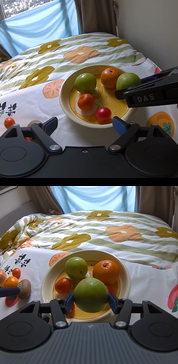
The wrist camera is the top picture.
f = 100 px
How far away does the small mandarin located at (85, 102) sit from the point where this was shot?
About 8.6 in.
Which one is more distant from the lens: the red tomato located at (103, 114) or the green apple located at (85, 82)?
The green apple.
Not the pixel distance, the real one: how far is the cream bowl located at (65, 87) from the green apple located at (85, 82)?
About 2.4 in.
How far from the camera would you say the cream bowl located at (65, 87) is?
About 10.6 in.
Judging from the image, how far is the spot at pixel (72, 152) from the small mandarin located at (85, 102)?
About 6.5 in.
